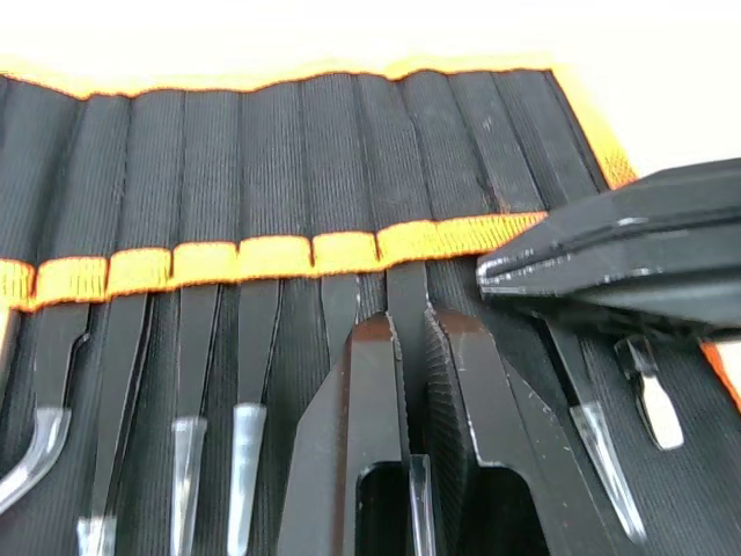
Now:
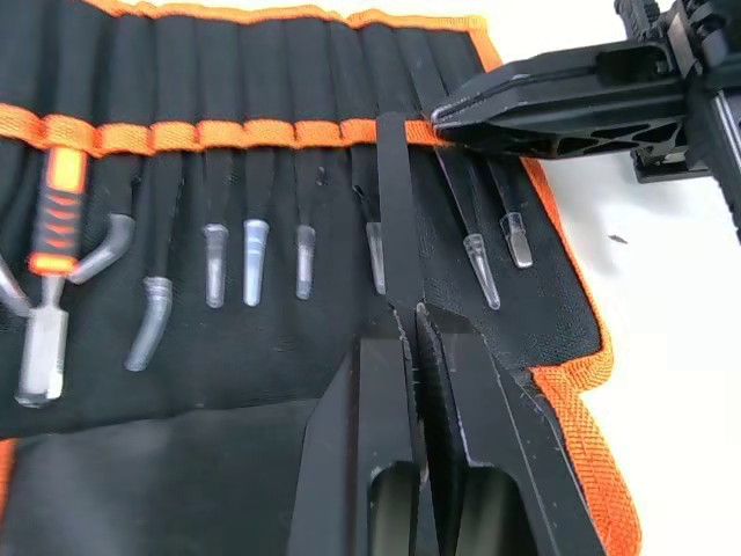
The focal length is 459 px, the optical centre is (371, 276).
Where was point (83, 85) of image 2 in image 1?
[23, 206]
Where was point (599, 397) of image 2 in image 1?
out of view
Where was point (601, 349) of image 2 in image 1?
out of view
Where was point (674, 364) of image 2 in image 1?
out of view
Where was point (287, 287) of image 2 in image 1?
hidden
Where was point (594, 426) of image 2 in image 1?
out of view
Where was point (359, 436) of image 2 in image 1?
on the gripper
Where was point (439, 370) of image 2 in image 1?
on the gripper
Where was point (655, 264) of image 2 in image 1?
out of view
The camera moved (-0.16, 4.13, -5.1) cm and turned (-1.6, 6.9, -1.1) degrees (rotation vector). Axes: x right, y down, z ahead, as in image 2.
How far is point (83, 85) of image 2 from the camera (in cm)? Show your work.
In image 1: (23, 206)
Lens distortion: small
Corrected for the turn = (23, 206) rotated by (1.6, -6.9, 1.1) degrees = (-74, 176)
Shift in x = -74 - 83 = -157 px
Pixels from centre = -74 - 371 = -445 px
Depth = (focal length · move right - pixels from centre · move ahead) / shift = (459 · (-0.16) - (-445) · (-5.1)) / (-157) = (-73.44 - 2269.5) / (-157) = -2342.94 / (-157) = 14.9 cm
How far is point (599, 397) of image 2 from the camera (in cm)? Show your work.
In image 1: out of view, so can't triangulate
Estimated depth ≈ 13.8 cm
